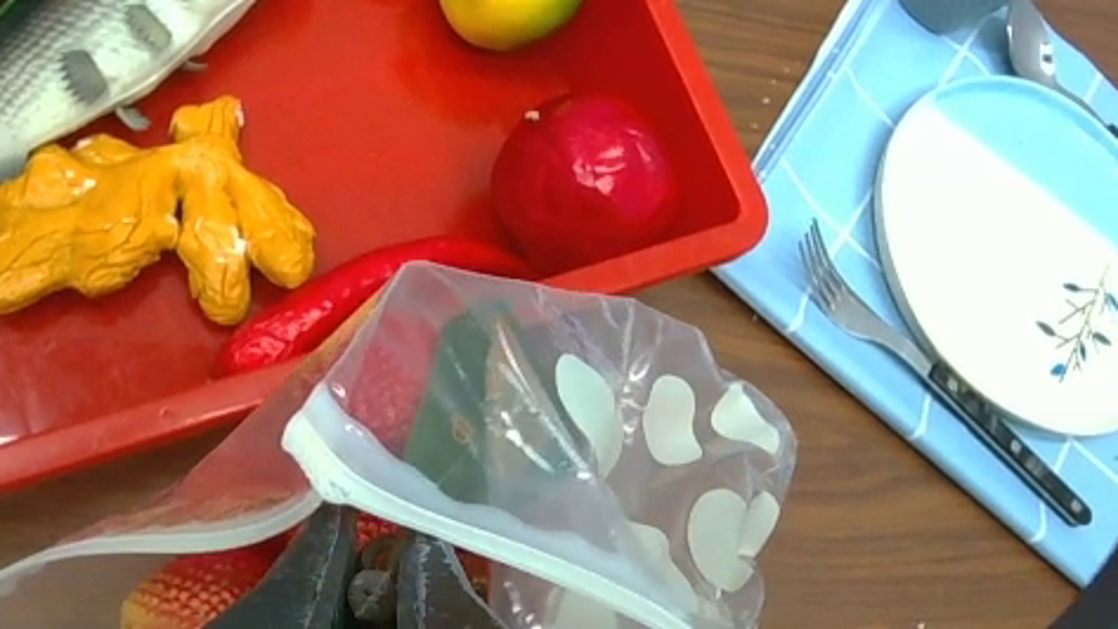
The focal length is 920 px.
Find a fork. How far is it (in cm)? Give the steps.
Pixel: (833, 296)
Edges: (799, 245), (1059, 516)
Apparent size = √((1059 − 799)² + (516 − 245)²) = 376 px
Physical size ≈ 19.5 cm
Depth = focal length × physical size / apparent size = 920 × 19.5 / 376 = 47.7 cm
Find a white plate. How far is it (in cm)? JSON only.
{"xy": [1022, 225], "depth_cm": 50.7}
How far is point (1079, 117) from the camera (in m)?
0.535
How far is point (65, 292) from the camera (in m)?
0.368
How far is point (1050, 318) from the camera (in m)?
0.494
